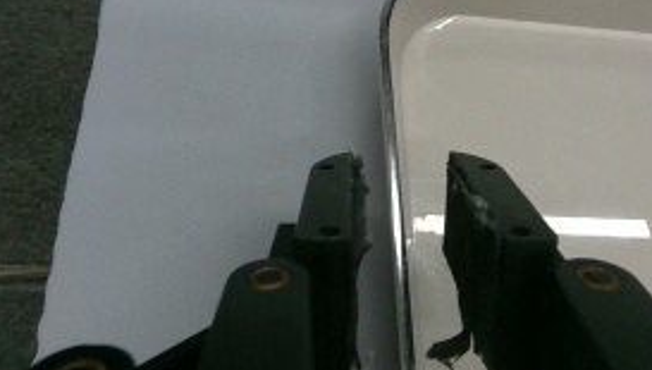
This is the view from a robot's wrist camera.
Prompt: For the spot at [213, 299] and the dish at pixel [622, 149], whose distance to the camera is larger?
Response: The dish at pixel [622, 149] is further.

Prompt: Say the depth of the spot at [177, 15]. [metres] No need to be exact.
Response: Somewhere near 0.14 m.

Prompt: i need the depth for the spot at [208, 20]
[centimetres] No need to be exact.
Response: The camera is 14 cm from the spot at [208, 20].

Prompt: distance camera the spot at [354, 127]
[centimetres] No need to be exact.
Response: Around 13 cm.

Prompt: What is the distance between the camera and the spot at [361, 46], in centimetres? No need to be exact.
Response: 14 cm.

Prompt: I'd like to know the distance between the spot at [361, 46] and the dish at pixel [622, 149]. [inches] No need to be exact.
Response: The distance is about 3 in.

